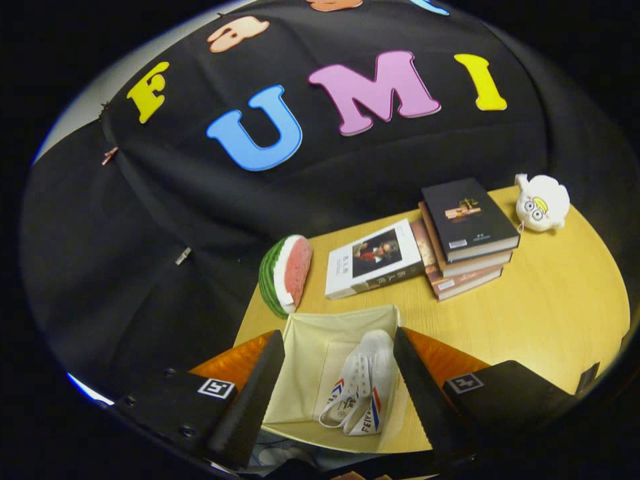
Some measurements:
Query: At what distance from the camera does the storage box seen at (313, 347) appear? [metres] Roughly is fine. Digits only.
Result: 0.41
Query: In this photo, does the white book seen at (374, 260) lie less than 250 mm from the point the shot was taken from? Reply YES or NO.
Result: NO
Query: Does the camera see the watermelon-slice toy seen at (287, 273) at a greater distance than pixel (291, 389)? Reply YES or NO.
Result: YES
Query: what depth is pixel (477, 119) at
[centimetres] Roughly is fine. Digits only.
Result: 51
